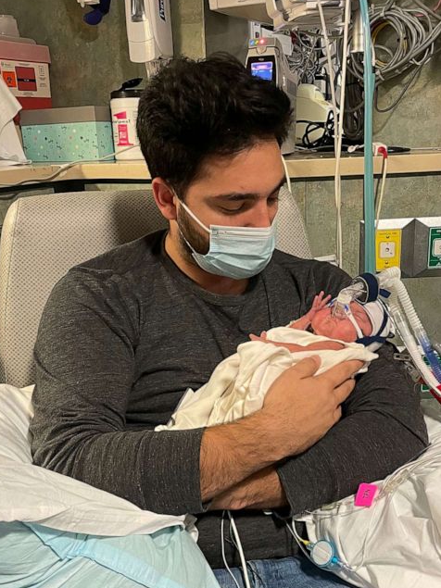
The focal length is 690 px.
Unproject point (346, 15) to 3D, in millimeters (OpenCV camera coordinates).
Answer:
(270, -596, 1542)

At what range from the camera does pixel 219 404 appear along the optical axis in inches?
44.4

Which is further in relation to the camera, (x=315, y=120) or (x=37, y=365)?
(x=315, y=120)

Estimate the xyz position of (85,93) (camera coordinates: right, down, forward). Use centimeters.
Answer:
(-48, -71, 254)

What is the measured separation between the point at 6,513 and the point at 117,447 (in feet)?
0.77

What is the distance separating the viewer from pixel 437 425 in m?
1.23

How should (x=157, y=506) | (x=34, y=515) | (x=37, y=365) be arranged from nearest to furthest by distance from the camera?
(x=34, y=515) → (x=157, y=506) → (x=37, y=365)

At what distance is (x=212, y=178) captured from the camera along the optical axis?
3.97 ft

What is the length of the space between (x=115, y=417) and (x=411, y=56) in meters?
1.47

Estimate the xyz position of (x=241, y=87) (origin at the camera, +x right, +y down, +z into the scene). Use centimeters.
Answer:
(4, -35, 121)

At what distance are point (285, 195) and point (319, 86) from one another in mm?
799

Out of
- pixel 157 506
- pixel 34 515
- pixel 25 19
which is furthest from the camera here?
pixel 25 19

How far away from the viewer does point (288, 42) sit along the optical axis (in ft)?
7.31

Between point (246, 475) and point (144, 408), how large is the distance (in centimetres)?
27

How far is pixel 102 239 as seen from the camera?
4.71 feet

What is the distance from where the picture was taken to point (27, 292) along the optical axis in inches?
53.3

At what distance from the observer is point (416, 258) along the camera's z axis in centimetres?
192

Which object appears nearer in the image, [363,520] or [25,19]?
[363,520]

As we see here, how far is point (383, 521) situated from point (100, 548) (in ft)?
1.38

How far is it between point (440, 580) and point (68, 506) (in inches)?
21.0

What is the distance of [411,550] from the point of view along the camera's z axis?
96 centimetres

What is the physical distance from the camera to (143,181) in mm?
2039

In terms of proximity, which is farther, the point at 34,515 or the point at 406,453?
the point at 406,453
